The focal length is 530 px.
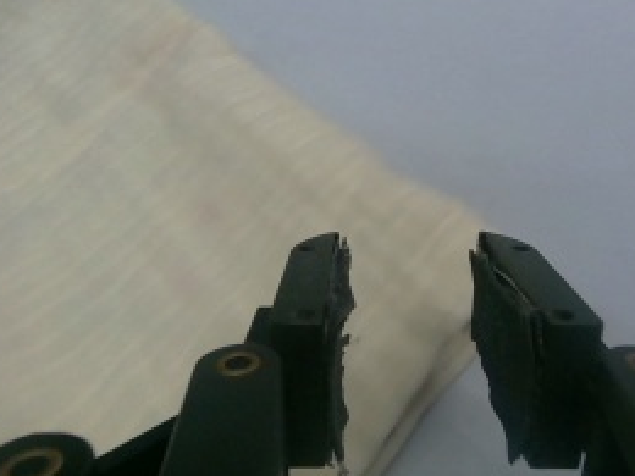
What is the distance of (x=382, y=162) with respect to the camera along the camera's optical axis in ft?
0.586

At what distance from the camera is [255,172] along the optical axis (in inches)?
7.23

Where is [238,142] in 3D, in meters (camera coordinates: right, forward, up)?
(-0.028, 0.192, 0.034)

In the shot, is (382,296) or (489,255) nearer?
(489,255)

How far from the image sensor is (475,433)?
0.126 metres

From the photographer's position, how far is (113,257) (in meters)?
0.170

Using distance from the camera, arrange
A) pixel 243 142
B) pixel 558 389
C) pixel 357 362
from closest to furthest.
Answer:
1. pixel 558 389
2. pixel 357 362
3. pixel 243 142

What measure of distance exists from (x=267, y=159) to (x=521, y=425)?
13.2cm

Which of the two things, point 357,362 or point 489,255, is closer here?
point 489,255

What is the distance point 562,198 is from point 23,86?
21.2cm

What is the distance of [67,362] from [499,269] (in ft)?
0.399

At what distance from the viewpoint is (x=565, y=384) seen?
0.070 m

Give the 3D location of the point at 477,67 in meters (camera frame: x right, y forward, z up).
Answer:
(0.061, 0.199, 0.065)

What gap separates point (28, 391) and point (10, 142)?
4.05 inches

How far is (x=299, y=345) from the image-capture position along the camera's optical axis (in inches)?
2.93

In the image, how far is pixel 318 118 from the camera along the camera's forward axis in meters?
0.194

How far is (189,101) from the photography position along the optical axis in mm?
208

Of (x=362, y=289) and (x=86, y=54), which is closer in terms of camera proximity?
(x=362, y=289)

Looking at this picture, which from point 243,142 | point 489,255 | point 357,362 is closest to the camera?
point 489,255

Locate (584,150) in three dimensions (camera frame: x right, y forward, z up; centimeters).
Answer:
(8.9, 17.0, 2.9)

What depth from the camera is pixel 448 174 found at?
0.565 ft

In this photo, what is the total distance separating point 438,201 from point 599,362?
0.102 m

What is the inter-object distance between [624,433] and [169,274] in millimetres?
134
